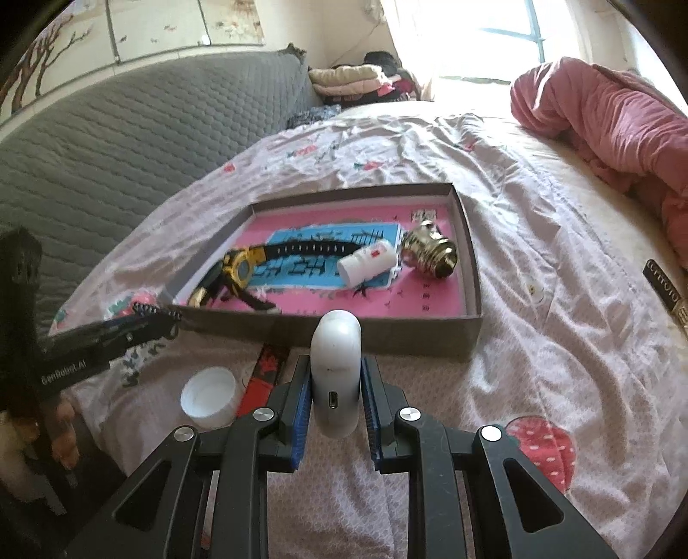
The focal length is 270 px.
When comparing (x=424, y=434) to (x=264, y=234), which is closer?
(x=424, y=434)

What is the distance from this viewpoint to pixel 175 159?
693mm

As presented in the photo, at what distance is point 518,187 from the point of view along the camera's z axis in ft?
0.97

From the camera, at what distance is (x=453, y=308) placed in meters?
0.18

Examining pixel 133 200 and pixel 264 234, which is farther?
pixel 133 200

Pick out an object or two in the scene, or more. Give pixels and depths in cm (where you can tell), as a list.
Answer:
- white bottle cap [210, 398]: 17.1 cm
- pale pink sheet [538, 224]: 24.2 cm
- grey quilted headboard [108, 151]
- white earbud case [336, 370]: 9.7 cm

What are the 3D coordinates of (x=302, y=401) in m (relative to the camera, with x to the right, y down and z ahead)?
(-0.013, 0.037, 0.087)

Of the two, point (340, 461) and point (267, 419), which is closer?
point (267, 419)

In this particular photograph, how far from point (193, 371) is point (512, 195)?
0.45m

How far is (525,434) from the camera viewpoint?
0.360 feet

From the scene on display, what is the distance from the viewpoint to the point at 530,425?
0.11 m

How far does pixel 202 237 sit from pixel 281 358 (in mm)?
307

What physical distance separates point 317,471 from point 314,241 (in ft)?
0.69

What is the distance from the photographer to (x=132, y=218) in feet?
1.91

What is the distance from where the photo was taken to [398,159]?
47.0 cm

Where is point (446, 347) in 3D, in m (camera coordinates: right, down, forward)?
(0.070, 0.034, 0.160)

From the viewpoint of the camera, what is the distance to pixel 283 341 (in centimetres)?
20.2

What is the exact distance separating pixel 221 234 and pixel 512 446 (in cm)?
37.8
